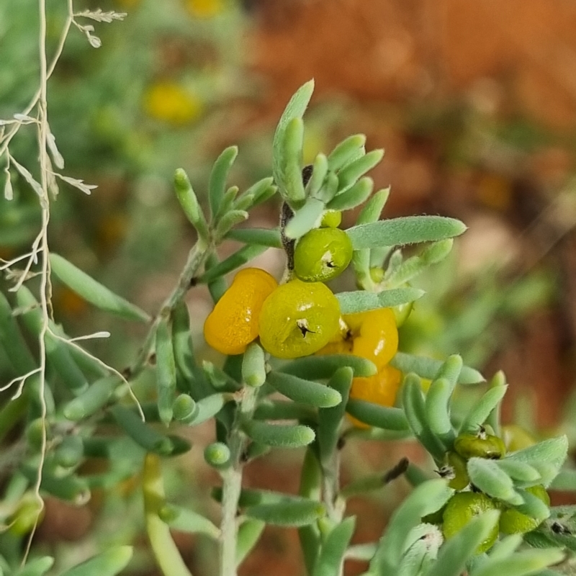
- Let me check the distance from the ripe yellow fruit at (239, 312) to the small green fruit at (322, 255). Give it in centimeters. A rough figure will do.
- 1cm
